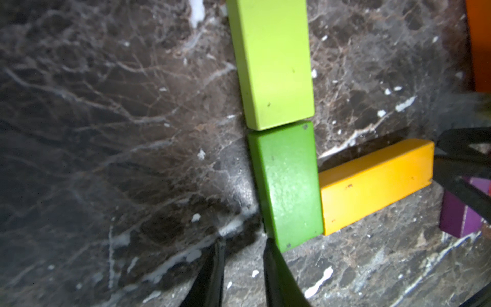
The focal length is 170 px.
camera depth of the green block at pixel 287,185: 8 cm
Up/down to aim the jaws at the green block at pixel 287,185 (camera frame): up
the green block at pixel 287,185 horizontal side vs hand: right
